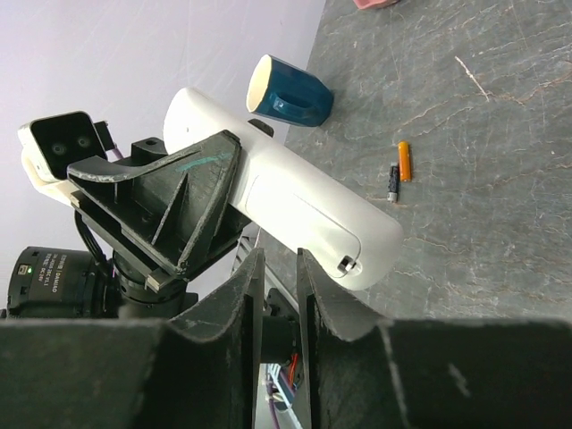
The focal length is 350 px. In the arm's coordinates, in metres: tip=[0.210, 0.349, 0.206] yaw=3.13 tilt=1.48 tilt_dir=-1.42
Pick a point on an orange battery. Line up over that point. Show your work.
Orange battery: at (404, 147)
Spot straight below the gripper: (341, 269)
Error right in the image ~ -0.065 m (measured parallel to the ground, though from here the point appears right of the landing spot)
Error up in the image ~ 0.178 m
Image right, in the arm's axes = (cos(yaw), sin(yaw)) = (cos(3.13), sin(3.13)) = (-1.000, 0.012)
Image up, in the arm's axes = (-sin(yaw), cos(yaw)) = (-0.012, -1.000)
Move = error right * image right + error up * image up = -0.065 * (-1.000, 0.012) + 0.178 * (-0.012, -1.000) = (0.063, -0.179) m
New position = tip + move = (0.210, 0.349) + (0.063, -0.179) = (0.273, 0.170) m
Length of the move = sqrt(0.063**2 + (-0.179)**2) = 0.190 m
Lined up before the move (within 0.02 m)? 0.190 >= 0.02, so no
